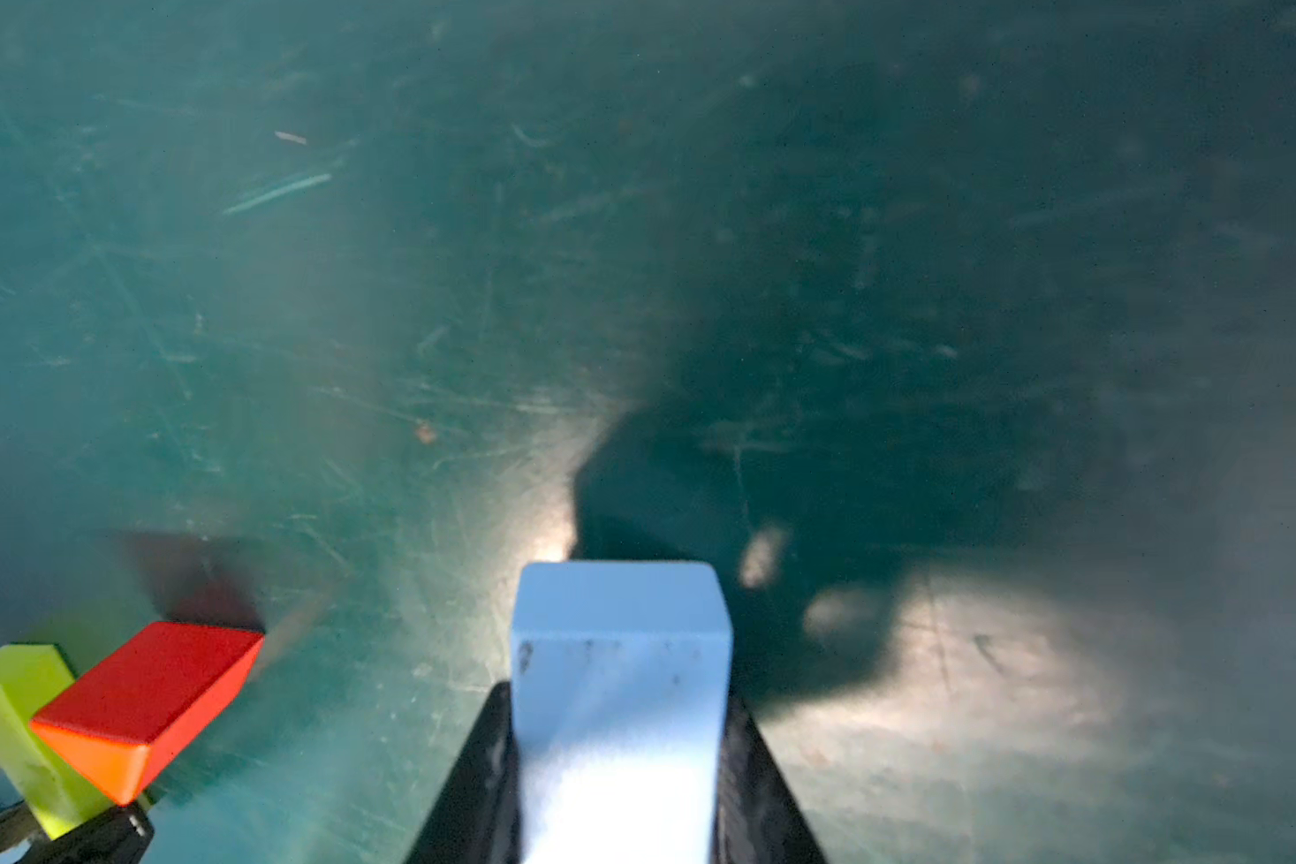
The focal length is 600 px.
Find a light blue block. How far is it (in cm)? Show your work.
Pixel: (622, 630)
Endpoints: (519, 757), (717, 757)
Size in pixels = 717 - 519 = 198 px
Real size ≈ 2.6 cm
Depth = focal length × real size / size in pixels = 600 × 2.6 / 198 = 7.9 cm
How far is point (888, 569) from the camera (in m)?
0.078
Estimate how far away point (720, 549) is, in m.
0.086
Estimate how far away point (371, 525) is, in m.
0.108
